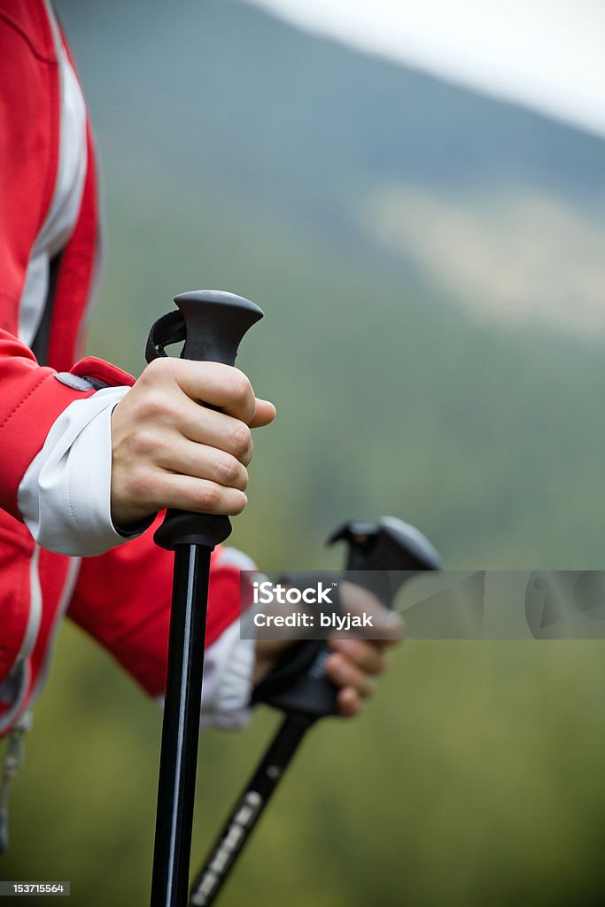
The camera depth at the black pole grip at 203,343 is 30.4 inches.
The actual length of the black pole grip at 203,343 is close to 5.9 inches.
